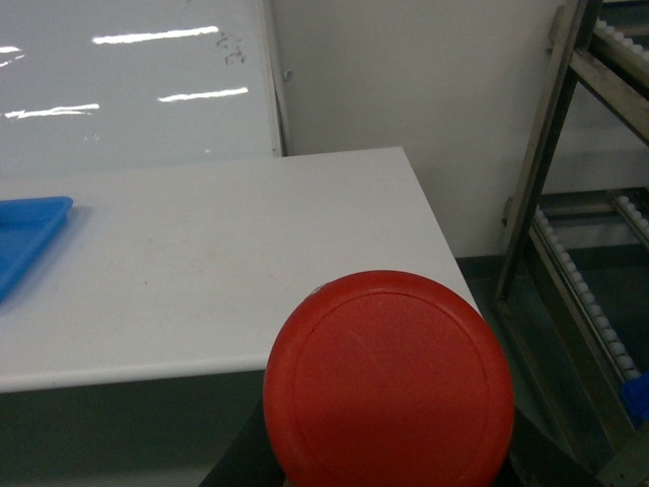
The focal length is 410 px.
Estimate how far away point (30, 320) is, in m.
0.517
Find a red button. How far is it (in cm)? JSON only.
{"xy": [387, 380], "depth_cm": 6.6}
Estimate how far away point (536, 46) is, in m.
1.033
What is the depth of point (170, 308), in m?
0.524
